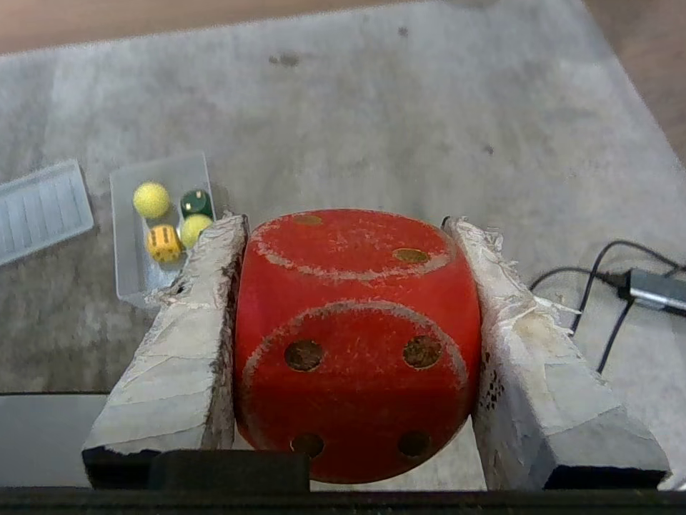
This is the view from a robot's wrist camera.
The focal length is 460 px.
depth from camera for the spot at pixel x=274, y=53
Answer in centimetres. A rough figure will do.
Approx. 107 centimetres.

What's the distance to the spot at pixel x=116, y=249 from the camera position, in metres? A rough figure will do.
Approx. 0.82 metres.

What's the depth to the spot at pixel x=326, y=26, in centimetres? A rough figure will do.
Approx. 112 centimetres.

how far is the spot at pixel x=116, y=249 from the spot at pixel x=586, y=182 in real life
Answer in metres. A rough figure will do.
Approx. 0.90 metres.

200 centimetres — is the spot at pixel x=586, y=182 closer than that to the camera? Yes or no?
Yes.

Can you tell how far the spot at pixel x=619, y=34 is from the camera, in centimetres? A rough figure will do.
Approx. 112 centimetres.

